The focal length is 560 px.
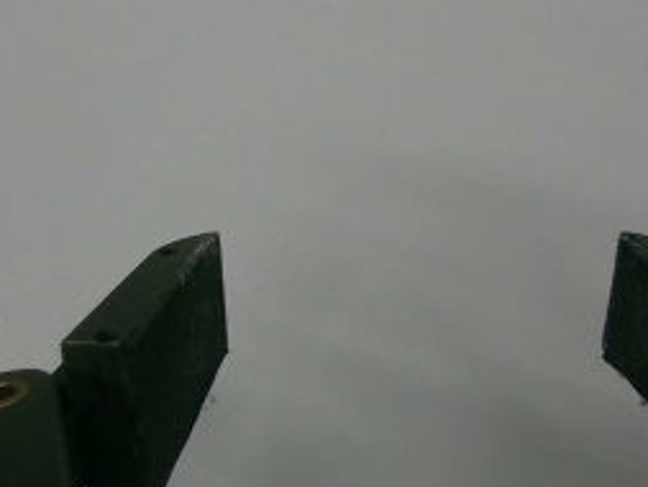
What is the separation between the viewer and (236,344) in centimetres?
13.3

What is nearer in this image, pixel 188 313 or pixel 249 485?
pixel 188 313

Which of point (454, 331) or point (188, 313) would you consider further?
point (454, 331)

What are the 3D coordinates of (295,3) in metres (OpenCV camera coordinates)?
(-0.011, -0.095, 0.219)

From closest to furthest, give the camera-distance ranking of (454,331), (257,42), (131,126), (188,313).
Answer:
(188,313) → (454,331) → (131,126) → (257,42)

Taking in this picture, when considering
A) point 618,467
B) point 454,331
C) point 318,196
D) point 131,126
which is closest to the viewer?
point 618,467

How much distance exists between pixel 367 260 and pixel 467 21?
0.378 ft

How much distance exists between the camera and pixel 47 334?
140 mm

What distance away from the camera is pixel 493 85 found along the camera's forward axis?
0.182 m

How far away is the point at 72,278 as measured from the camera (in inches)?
5.86

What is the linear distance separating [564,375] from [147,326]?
9.3cm

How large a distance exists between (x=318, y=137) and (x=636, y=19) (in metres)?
0.133

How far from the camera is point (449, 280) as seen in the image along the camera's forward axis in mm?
139

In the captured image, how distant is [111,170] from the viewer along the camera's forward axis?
0.560 ft

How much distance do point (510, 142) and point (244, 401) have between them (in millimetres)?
107

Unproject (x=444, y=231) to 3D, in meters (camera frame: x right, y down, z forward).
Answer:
(0.033, -0.003, 0.148)

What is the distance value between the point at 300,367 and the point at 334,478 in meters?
0.025

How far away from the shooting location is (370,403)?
0.122 meters

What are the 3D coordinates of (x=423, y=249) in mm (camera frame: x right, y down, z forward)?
(26, 2, 144)

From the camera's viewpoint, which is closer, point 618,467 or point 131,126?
point 618,467

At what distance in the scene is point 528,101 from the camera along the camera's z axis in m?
0.176

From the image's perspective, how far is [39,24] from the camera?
22.2cm

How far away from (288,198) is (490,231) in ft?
0.186
